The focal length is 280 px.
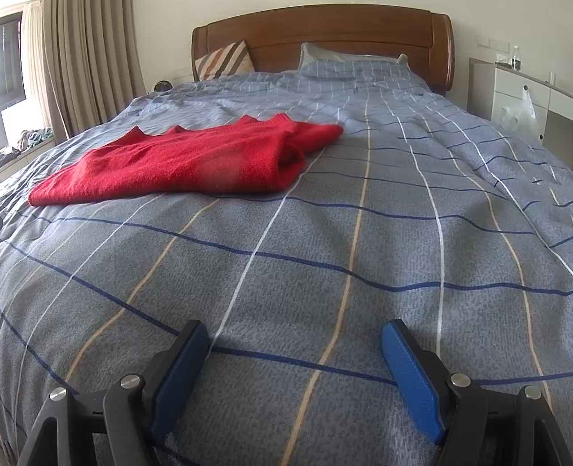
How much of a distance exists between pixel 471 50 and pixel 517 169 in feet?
6.10

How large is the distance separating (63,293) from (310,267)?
137 millimetres

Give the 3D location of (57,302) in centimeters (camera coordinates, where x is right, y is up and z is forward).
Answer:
(-12.7, -3.5, 11.0)

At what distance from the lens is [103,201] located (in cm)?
20.8

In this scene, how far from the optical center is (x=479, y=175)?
234mm

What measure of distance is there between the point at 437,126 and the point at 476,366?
37.9 cm

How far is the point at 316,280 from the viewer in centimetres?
11.5

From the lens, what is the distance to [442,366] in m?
0.07

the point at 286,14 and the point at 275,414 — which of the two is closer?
the point at 275,414

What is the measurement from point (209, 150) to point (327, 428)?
0.20 m

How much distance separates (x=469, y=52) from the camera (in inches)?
49.67

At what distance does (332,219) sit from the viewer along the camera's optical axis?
5.94 inches

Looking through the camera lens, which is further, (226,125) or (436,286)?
(226,125)

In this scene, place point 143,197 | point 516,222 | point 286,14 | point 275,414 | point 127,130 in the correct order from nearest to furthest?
1. point 275,414
2. point 516,222
3. point 143,197
4. point 127,130
5. point 286,14

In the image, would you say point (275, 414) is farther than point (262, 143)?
No

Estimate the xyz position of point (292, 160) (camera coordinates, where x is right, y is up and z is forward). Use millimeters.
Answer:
(5, 58, 218)

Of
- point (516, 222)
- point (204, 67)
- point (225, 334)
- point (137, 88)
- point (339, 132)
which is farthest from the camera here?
point (137, 88)

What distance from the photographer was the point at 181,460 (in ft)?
0.20

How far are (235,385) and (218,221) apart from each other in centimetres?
10.1

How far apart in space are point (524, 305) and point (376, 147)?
0.23m

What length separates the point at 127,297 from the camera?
0.11m

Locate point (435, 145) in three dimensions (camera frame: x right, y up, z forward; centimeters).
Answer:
(17.6, 10.7, 28.5)

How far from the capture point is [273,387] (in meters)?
0.08
